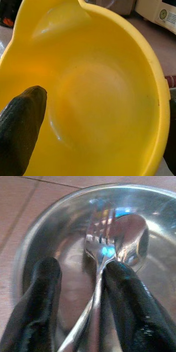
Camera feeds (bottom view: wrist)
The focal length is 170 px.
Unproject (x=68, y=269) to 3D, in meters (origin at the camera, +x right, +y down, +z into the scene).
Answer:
(-0.017, 0.005, 0.137)

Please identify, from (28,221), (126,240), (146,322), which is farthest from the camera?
(28,221)

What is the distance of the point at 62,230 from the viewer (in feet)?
0.49

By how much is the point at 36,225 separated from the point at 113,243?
0.228 ft

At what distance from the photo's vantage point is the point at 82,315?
0.09m

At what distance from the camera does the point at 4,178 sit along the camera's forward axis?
18.4 centimetres

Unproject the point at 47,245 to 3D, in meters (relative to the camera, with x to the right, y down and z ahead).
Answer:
(-0.035, -0.016, 0.139)

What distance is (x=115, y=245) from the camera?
12.8cm

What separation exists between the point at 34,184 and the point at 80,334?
0.573 ft

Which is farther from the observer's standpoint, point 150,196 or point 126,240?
point 150,196

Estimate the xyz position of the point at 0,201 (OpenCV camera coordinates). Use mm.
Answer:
(-96, -69, 167)

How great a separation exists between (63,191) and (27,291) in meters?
0.15

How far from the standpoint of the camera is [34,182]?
18.5cm

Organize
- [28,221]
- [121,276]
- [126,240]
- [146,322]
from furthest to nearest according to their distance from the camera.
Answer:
[28,221] → [126,240] → [121,276] → [146,322]

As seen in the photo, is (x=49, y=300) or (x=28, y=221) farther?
(x=28, y=221)

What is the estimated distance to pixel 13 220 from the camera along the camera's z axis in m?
0.15

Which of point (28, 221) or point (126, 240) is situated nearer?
point (126, 240)

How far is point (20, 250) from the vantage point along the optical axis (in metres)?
0.14

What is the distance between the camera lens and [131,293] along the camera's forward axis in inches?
2.69

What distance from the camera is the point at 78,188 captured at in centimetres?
18.2

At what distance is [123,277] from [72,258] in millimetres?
72

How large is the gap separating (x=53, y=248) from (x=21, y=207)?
6.5cm
